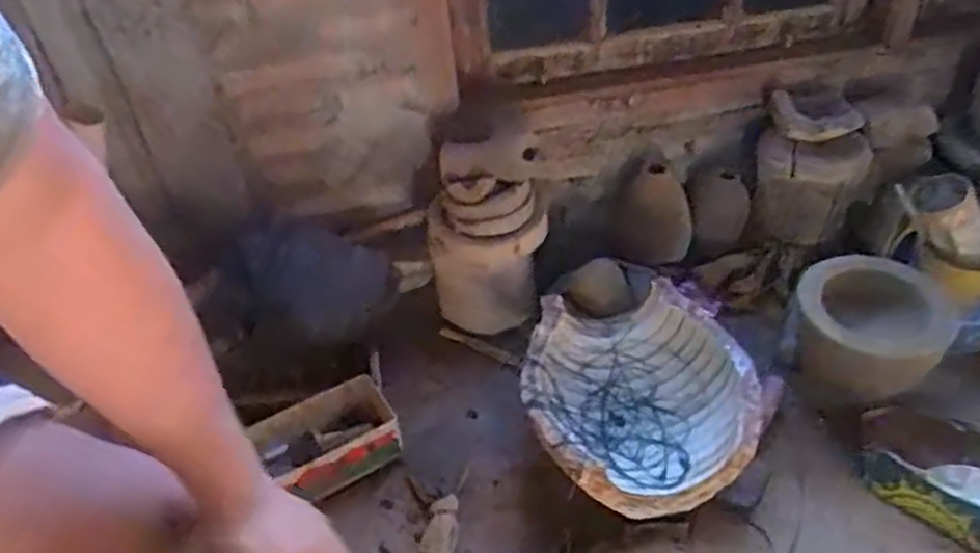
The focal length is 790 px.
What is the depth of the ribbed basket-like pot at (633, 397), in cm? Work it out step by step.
Edges: (521, 397), (779, 397)
True size ≈ 39.2 cm
Apparent size = 779 - 521 = 258 px
Depth = focal length × true size / apparent size = 790 × 39.2 / 258 = 120.0 cm
